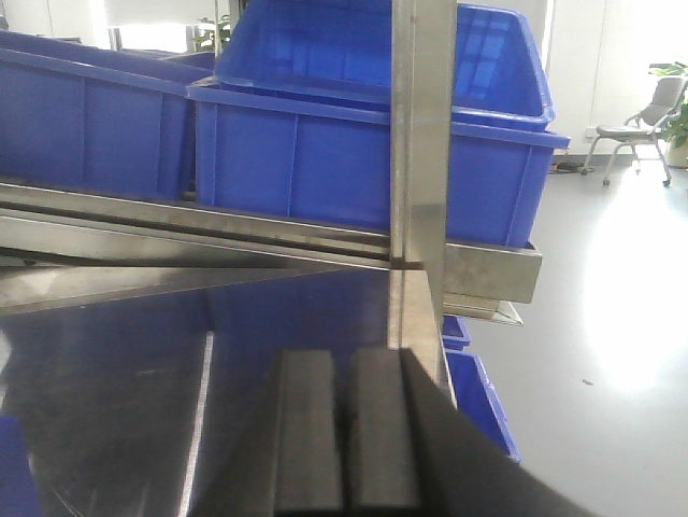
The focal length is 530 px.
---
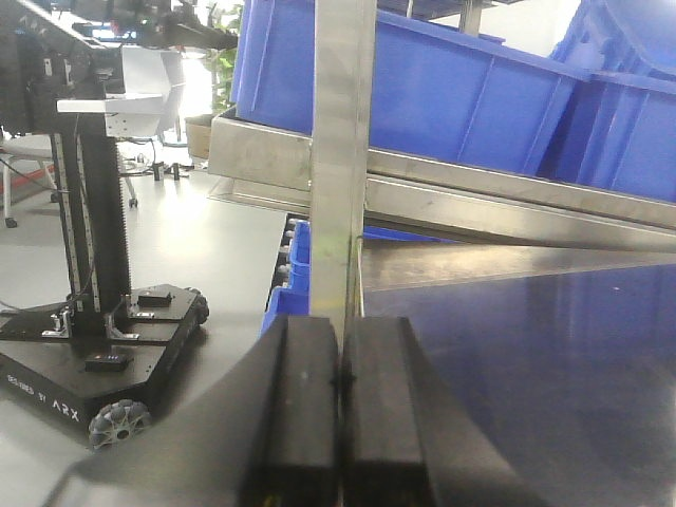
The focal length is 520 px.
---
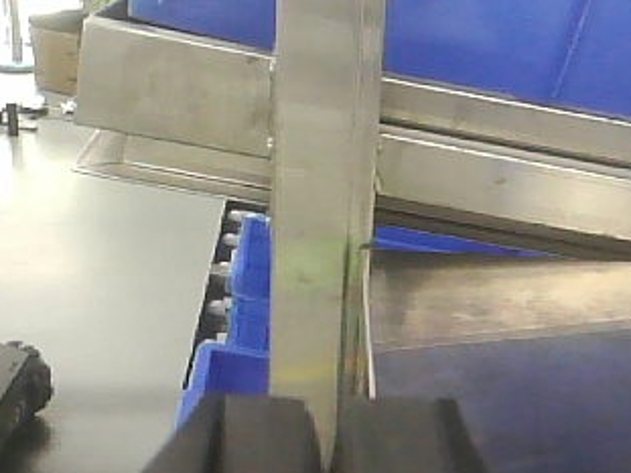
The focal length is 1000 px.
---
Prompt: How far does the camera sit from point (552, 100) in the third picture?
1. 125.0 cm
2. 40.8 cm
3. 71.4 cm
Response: 3

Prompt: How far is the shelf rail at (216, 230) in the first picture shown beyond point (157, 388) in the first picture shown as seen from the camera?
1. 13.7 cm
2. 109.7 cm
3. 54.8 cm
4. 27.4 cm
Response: 4

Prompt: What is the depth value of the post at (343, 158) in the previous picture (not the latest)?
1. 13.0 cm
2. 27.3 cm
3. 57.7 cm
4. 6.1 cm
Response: 3

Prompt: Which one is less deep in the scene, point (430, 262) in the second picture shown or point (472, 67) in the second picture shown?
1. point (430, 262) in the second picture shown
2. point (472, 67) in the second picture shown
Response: 1

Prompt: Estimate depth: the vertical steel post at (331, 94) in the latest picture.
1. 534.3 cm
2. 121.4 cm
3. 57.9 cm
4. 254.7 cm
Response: 3

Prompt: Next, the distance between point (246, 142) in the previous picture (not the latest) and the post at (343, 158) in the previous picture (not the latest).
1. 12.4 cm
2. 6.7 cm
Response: 1

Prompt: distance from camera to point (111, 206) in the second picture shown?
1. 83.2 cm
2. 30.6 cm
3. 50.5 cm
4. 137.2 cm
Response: 4

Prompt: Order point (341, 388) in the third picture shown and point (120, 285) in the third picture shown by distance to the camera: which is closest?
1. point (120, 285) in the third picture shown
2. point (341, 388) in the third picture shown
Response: 2

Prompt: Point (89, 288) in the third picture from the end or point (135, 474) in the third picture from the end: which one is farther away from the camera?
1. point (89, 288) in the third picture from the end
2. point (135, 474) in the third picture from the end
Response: 1

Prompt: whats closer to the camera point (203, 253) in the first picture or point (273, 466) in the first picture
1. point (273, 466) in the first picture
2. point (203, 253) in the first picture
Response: 1

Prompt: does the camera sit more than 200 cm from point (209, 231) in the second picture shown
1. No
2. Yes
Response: 2

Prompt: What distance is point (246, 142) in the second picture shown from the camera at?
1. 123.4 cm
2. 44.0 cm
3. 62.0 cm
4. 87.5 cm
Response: 3

